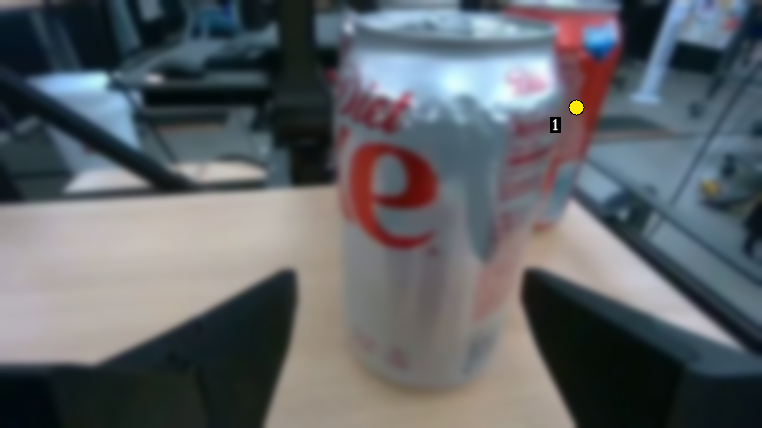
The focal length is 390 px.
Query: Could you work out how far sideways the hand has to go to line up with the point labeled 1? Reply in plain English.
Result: Roughly 8.6 centimetres right for the point labeled 1.
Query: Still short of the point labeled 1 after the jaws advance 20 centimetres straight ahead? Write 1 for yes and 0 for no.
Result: 0
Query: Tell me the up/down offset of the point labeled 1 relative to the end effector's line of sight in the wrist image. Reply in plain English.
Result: Estimate: 3.9 centimetres up.
